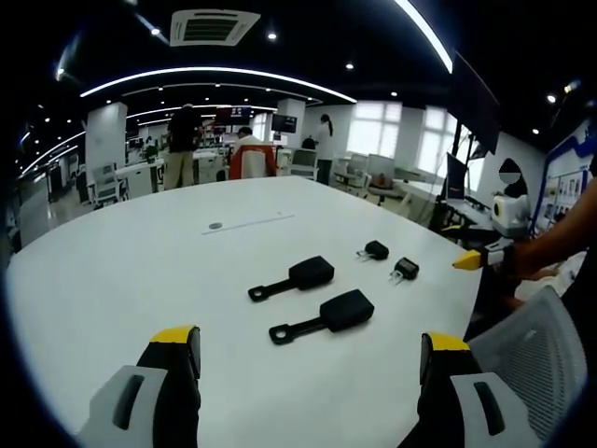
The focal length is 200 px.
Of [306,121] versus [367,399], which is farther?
[306,121]

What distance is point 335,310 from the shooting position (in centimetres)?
27.4

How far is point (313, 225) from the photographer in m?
0.609

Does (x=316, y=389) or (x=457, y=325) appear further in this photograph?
(x=457, y=325)

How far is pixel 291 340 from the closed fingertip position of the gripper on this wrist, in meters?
0.152

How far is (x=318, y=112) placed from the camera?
19.850ft

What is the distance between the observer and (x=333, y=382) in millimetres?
194

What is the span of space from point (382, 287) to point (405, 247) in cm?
24.1

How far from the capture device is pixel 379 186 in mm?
3220

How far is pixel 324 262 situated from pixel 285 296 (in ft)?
0.325

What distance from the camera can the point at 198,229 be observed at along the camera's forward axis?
19.56 inches

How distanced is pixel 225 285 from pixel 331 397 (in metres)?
0.250

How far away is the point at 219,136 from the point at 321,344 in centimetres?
392.3

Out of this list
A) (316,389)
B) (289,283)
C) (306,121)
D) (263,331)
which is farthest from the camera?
(306,121)

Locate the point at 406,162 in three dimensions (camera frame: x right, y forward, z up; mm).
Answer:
(2543, 4357, 2024)

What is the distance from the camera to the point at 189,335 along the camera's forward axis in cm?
8.2

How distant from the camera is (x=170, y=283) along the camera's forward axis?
29.7 cm

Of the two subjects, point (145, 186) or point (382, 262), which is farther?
point (145, 186)

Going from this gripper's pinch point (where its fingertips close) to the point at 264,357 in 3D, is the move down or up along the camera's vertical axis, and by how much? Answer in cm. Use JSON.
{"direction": "down", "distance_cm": 8.8}

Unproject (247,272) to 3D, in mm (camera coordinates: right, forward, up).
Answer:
(-114, 367, -58)

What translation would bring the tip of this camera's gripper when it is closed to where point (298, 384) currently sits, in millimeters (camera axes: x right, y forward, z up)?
(-13, 73, -108)

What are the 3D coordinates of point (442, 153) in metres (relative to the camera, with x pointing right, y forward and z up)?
(3.230, 3.580, 2.103)

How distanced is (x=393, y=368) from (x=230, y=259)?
14.21 inches

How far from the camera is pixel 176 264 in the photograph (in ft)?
1.139

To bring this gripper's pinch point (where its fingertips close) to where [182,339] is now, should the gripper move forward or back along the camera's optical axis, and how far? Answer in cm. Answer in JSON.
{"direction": "back", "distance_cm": 3.9}

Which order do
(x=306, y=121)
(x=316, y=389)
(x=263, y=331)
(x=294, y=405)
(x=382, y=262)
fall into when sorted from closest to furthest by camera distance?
1. (x=294, y=405)
2. (x=316, y=389)
3. (x=263, y=331)
4. (x=382, y=262)
5. (x=306, y=121)

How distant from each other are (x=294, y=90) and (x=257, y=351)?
6.787 metres
